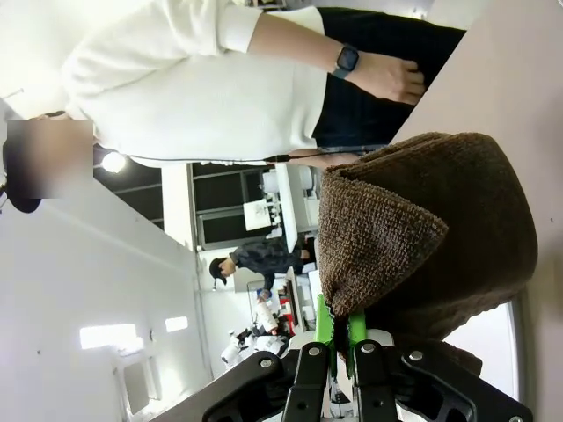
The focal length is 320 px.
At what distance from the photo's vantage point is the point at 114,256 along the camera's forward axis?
2.913m

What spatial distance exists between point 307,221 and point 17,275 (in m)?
1.916

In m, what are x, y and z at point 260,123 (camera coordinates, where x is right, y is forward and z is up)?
(-0.032, 0.623, 0.194)

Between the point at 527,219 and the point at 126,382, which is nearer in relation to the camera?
the point at 527,219

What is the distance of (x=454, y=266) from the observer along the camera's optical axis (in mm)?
116

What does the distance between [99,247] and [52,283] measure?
2.632 ft

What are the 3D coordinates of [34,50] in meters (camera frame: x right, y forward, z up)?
(-2.353, 2.146, 1.654)

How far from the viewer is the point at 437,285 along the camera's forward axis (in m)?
0.119

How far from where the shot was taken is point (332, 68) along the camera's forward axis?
49.8cm

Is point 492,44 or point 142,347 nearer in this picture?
point 492,44

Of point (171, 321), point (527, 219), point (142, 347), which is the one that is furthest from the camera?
point (171, 321)

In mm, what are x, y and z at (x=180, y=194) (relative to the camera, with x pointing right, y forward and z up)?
(-1667, 5399, 450)

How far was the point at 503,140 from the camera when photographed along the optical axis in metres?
0.217

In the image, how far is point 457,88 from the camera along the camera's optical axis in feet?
0.862

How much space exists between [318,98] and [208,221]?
17.816ft

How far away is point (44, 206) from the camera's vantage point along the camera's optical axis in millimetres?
1928

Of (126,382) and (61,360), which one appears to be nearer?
(61,360)

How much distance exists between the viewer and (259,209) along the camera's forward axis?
5200 mm

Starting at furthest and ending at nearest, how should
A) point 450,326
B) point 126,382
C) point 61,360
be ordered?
point 126,382
point 61,360
point 450,326

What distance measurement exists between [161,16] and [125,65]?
0.111 metres

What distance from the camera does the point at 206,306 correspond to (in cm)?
501.2

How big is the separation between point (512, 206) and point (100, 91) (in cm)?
65.1

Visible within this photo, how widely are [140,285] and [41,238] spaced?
1645 mm
